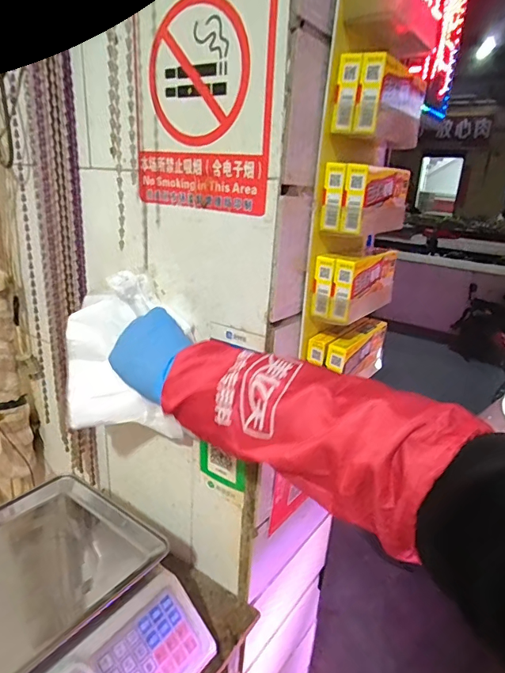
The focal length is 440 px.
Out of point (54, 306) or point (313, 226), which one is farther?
point (54, 306)

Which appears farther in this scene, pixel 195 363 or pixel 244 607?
pixel 244 607

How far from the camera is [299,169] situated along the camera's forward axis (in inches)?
18.26

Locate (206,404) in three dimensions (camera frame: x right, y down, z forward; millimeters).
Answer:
(-44, 65, 419)

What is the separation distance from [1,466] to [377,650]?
1339 mm

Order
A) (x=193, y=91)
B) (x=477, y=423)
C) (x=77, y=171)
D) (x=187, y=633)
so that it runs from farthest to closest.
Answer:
(x=77, y=171)
(x=187, y=633)
(x=193, y=91)
(x=477, y=423)

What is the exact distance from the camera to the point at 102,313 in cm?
57.9

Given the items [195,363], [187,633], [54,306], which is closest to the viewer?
[195,363]

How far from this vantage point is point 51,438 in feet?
2.990

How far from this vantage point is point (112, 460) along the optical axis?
0.761 meters

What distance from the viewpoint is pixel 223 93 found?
1.519 feet

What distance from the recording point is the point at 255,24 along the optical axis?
1.388 ft

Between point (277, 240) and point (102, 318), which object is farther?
point (102, 318)

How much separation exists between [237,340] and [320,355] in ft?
0.360

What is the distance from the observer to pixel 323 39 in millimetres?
434

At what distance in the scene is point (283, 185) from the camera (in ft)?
1.496

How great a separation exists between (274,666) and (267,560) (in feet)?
1.079

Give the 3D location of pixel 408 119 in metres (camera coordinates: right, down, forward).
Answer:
(0.181, -0.250, 0.510)

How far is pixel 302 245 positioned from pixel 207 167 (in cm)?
14.0

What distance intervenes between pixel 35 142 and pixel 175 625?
0.657 m

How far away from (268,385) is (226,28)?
1.172 ft

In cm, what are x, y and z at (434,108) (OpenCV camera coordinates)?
(60.7, -76.0, 146.9)

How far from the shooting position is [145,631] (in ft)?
1.711
